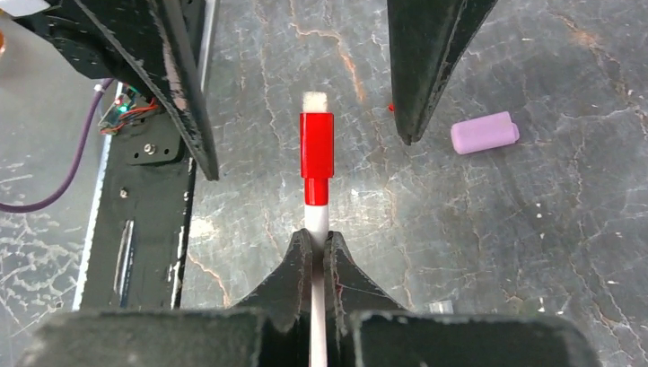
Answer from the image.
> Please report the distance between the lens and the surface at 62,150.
Measured from the camera, the surface at 62,150 is 460 millimeters away.
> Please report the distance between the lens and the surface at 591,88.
Measured from the camera, the surface at 591,88 is 268 millimeters away.
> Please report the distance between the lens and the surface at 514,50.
Measured from the camera, the surface at 514,50 is 296 millimeters away.
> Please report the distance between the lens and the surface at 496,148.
Measured from the camera, the surface at 496,148 is 280 millimeters away.
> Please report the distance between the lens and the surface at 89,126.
Measured from the camera, the surface at 89,126 is 441 millimeters away.
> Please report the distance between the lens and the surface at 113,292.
Measured from the camera, the surface at 113,292 is 369 millimeters away.
